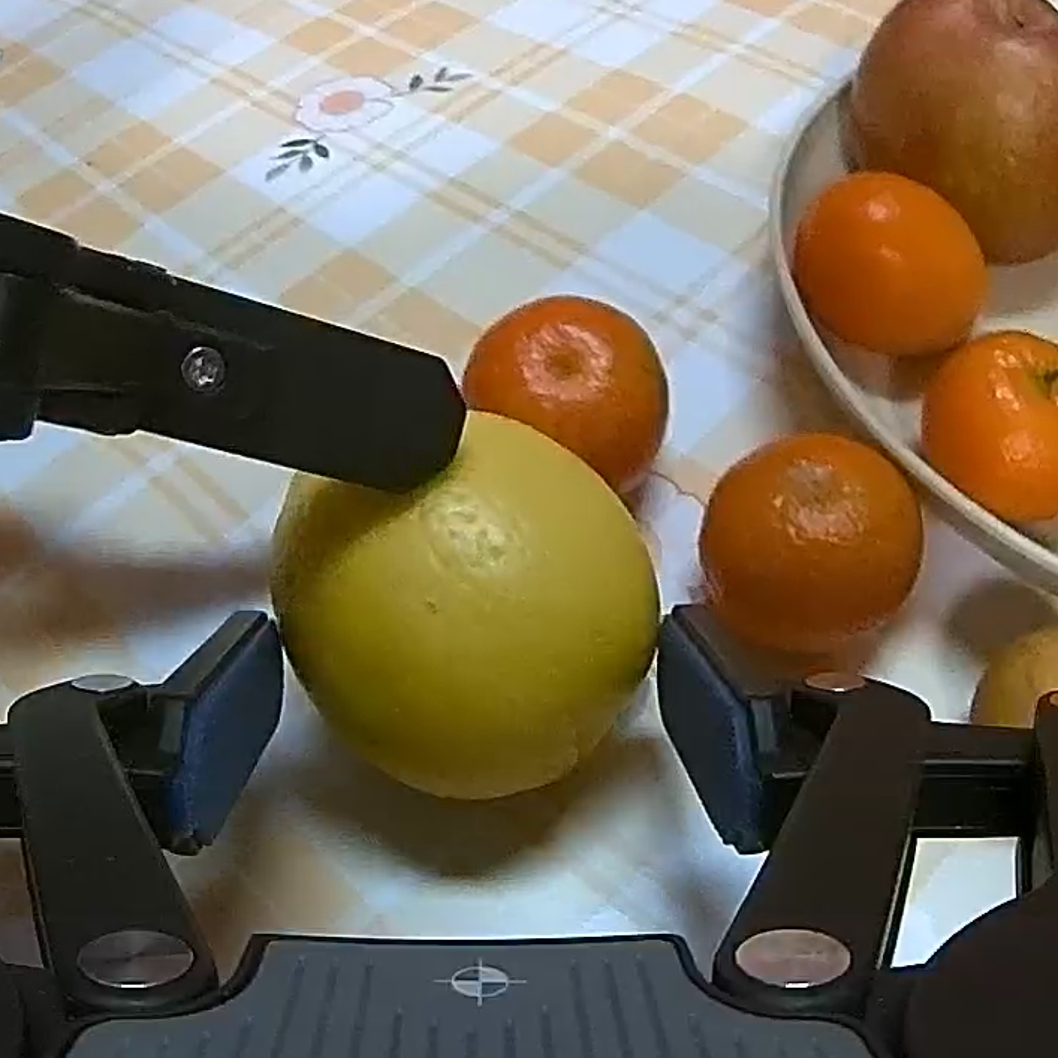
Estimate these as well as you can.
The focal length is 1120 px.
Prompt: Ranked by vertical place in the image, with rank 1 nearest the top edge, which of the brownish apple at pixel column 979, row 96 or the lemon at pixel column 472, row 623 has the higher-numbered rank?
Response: the lemon

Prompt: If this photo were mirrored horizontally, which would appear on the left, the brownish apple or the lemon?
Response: the brownish apple

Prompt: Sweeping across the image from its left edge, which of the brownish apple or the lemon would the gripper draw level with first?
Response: the lemon

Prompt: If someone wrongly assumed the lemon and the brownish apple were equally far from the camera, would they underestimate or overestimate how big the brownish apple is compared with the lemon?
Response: underestimate

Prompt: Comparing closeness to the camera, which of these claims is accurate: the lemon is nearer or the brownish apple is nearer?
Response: the lemon is nearer

